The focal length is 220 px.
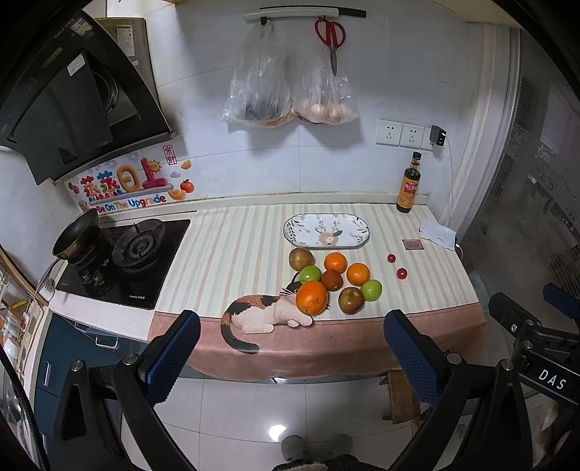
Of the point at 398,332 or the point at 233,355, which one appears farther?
the point at 233,355

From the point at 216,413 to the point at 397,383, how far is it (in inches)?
37.37

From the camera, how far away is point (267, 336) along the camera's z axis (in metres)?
0.489

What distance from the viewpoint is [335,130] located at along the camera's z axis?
62.6 centimetres

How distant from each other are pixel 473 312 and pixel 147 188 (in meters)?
1.255

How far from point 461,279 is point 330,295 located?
43.8cm

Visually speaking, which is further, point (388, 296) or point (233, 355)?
point (388, 296)

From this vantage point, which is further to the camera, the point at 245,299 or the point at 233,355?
the point at 245,299

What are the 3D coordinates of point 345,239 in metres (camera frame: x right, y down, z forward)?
(0.171, -0.022, 0.682)

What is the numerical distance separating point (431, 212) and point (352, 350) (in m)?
0.695

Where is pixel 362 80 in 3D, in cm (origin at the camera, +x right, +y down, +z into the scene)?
(20.8, -48.3, 49.3)

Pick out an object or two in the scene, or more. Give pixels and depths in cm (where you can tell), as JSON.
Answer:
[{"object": "gas hob", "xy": [123, 260], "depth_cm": 62.7}, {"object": "pan", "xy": [76, 233]}, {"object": "large orange", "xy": [311, 297], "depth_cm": 48.4}, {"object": "empty oval patterned plate", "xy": [359, 226], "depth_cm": 70.7}, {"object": "dark sauce bottle", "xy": [409, 185], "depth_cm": 68.8}]

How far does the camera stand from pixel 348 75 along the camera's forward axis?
485mm

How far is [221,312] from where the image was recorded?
0.536 metres

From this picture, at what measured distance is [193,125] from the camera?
59.8 centimetres

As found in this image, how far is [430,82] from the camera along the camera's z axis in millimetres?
451

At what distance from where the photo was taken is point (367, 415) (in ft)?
2.861

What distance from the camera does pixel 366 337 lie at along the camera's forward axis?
469mm
